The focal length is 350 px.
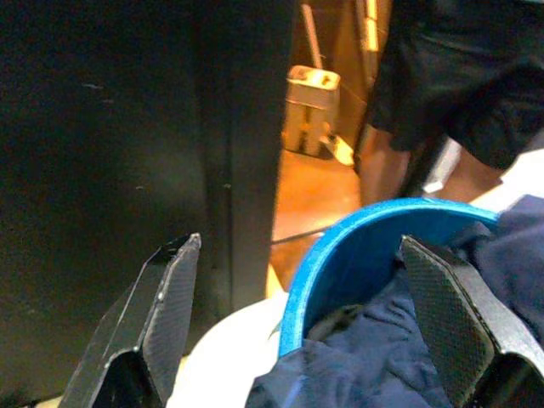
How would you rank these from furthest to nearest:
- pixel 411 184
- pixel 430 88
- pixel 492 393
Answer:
1. pixel 411 184
2. pixel 430 88
3. pixel 492 393

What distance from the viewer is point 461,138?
0.773 meters

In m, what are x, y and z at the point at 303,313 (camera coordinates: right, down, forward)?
(0.020, 0.074, 0.219)

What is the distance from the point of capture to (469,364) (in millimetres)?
75

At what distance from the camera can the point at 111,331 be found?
7.2cm

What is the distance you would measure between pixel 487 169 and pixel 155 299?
2.902 ft

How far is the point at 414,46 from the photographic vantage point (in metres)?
0.672

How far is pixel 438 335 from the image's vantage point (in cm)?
9.0

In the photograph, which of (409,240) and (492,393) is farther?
(409,240)

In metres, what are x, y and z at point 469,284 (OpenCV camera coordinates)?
(0.047, 0.021, 0.082)

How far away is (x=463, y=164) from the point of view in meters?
0.832

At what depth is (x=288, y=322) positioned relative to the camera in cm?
21.1

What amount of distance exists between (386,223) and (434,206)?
4.7 centimetres

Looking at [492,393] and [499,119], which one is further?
[499,119]

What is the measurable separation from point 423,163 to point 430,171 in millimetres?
27

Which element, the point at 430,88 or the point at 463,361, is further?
the point at 430,88

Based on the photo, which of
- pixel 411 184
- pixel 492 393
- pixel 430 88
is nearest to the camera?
pixel 492 393

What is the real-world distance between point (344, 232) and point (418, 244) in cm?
16.9

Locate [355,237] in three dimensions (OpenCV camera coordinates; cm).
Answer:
(6.9, 3.3, 28.4)

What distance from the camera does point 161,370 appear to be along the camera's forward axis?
0.240 feet

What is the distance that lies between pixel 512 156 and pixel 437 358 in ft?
2.518

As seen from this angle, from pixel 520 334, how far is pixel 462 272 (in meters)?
0.019

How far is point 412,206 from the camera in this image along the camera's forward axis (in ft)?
0.995
